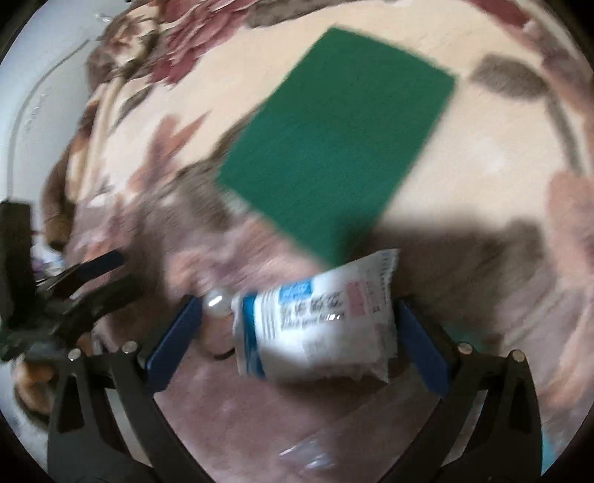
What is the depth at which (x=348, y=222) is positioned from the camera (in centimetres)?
11.3

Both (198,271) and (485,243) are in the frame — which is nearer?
(485,243)

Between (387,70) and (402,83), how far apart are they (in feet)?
0.043

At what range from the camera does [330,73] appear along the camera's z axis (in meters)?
0.115

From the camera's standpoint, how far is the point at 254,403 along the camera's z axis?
0.118 m

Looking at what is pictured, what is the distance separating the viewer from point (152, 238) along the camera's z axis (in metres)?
0.195

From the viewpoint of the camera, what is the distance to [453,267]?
89 millimetres

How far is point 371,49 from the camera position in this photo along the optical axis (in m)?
0.105

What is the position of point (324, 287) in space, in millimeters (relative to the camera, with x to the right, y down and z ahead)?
(14, 23, 104)

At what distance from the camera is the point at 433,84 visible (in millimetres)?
94

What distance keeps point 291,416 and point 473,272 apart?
0.128m

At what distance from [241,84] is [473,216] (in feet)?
0.742

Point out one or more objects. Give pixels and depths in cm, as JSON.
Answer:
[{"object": "white-and-blue plastic packet", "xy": [316, 327], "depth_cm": 10.0}]

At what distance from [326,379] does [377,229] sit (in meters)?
0.085

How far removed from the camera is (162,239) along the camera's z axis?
0.185m

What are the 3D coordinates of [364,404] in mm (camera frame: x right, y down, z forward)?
(38, 89, 93)

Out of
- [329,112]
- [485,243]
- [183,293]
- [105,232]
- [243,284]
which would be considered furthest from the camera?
[105,232]

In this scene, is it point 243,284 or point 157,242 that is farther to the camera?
point 157,242
